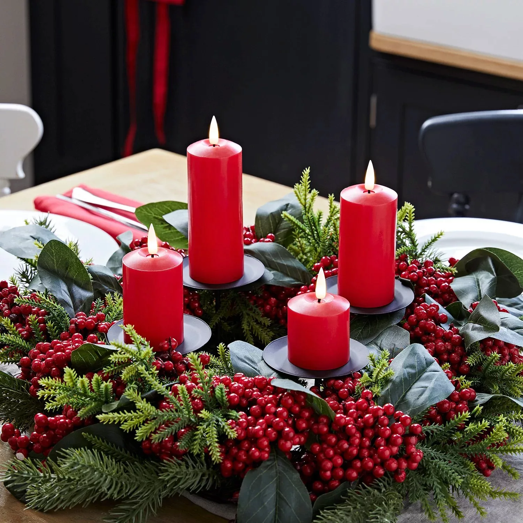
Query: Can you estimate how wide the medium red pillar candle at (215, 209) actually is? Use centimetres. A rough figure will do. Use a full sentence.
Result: The breadth of the medium red pillar candle at (215, 209) is about 5 cm.
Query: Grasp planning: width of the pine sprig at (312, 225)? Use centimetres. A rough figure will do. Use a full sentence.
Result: Side to side, the width of the pine sprig at (312, 225) is about 4 cm.
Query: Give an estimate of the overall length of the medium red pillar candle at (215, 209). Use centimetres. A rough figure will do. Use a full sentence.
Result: The real-world length of the medium red pillar candle at (215, 209) comes to approximately 14 cm.
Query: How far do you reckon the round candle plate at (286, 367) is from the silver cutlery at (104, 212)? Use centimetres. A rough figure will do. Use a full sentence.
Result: The distance of the round candle plate at (286, 367) from the silver cutlery at (104, 212) is about 57 cm.
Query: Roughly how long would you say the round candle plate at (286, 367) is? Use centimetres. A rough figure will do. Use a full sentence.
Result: The longest side of the round candle plate at (286, 367) is approximately 8 cm.
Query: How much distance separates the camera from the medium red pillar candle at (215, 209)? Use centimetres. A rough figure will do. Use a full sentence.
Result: The camera is separated from the medium red pillar candle at (215, 209) by 98 cm.
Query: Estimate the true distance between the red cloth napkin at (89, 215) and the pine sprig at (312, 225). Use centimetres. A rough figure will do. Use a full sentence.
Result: As the crow flies, the red cloth napkin at (89, 215) to the pine sprig at (312, 225) is 38 cm.
